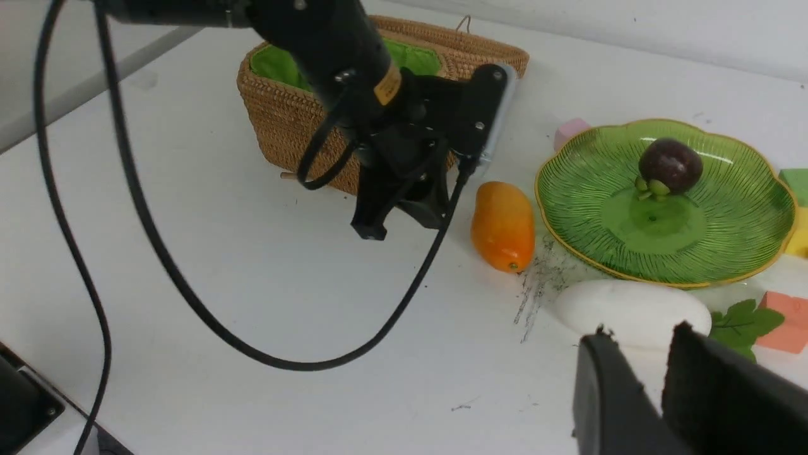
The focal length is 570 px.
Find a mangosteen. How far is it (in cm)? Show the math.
Position in the image: (671, 166)
Opposite edges: (668, 195), (670, 138)
Apparent span = √((670 - 668)² + (195 - 138)²) = 57 px
Actual span ≈ 5.9 cm
Distance from the camera = focal length × actual span / apparent span = 570 × 5.9 / 57 = 59.0 cm
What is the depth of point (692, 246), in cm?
59.4
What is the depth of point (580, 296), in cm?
51.6
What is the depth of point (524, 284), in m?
0.586
